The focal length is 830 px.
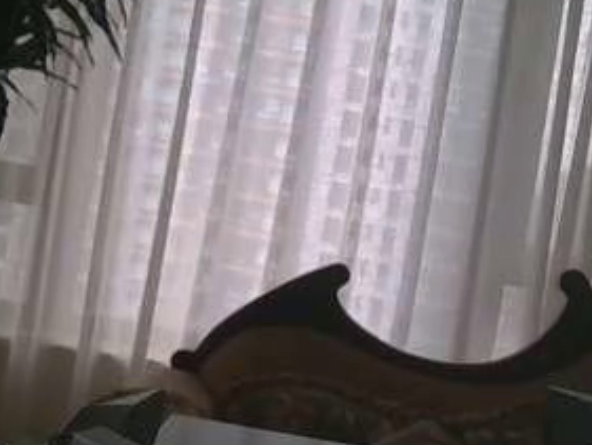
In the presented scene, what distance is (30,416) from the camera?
2562 millimetres

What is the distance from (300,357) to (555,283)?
0.997 metres

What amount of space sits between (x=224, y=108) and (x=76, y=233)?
23.29 inches

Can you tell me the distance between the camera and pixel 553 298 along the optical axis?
8.102ft

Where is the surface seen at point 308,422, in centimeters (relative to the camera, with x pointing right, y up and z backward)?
(2.5, -39.4, -164.4)

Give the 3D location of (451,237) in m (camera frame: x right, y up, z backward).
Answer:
(0.471, -0.043, -2.504)

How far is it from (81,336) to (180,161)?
60.7 cm

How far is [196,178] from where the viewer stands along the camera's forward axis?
2528mm

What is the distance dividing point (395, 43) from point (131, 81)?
2.655 ft

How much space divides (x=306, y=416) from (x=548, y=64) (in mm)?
1425

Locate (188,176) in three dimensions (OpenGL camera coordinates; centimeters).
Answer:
(-32.5, 14.2, -252.9)

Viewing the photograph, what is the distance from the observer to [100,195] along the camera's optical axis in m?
2.540

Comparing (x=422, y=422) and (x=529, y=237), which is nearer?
(x=422, y=422)

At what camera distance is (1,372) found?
2575 mm

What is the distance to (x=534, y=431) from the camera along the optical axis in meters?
1.693

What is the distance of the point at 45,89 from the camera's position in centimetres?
254.0

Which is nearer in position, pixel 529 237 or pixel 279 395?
pixel 279 395

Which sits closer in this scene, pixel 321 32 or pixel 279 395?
pixel 279 395

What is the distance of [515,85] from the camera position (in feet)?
8.218

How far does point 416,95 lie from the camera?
2.508 meters

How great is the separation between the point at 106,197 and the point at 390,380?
1.127 meters
